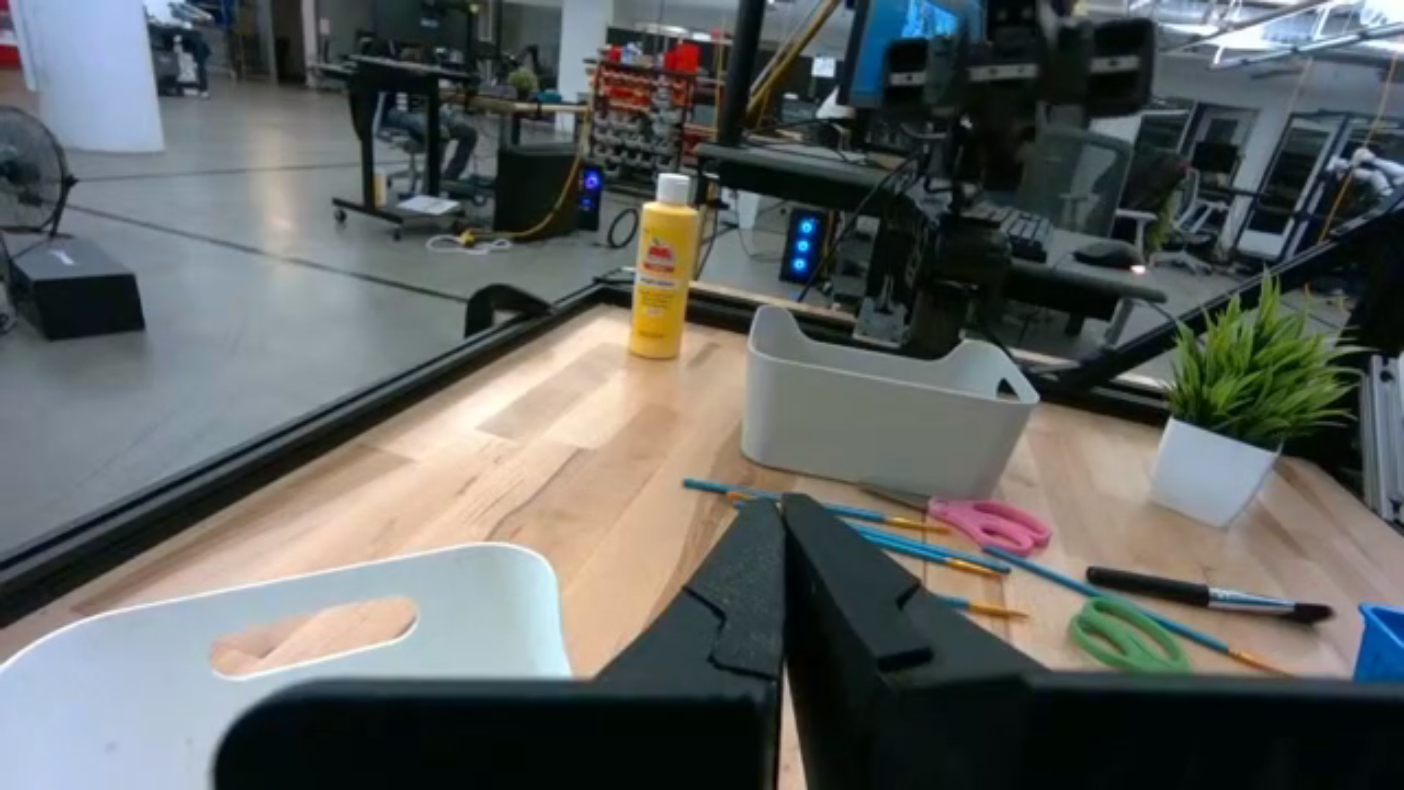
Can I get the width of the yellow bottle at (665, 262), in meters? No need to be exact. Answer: 0.05 meters
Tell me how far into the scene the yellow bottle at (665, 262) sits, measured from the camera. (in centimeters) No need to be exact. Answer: 63 centimeters
